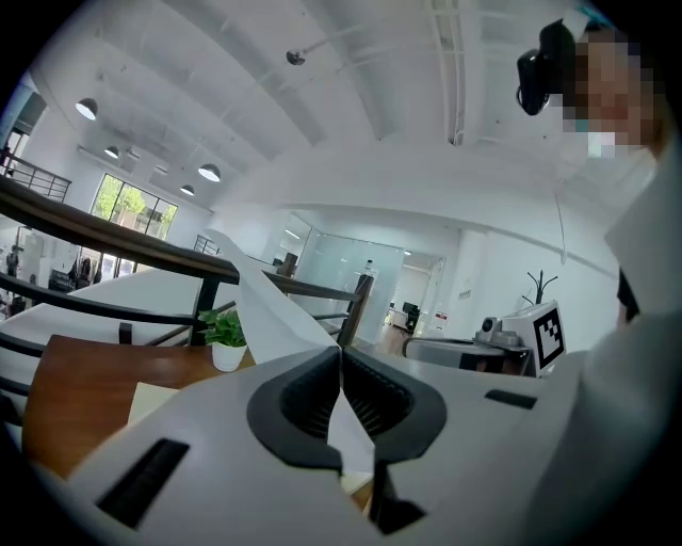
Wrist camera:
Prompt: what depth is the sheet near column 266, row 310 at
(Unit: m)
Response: 0.12m.

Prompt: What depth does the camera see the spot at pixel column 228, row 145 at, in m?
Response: 2.89m.

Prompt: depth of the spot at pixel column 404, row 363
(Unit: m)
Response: 0.08m.

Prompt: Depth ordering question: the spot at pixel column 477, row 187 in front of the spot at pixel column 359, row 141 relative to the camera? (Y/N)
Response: Y.

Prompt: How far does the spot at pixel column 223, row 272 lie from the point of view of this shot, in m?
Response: 0.47m.

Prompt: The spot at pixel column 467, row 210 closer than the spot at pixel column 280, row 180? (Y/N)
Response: Y.

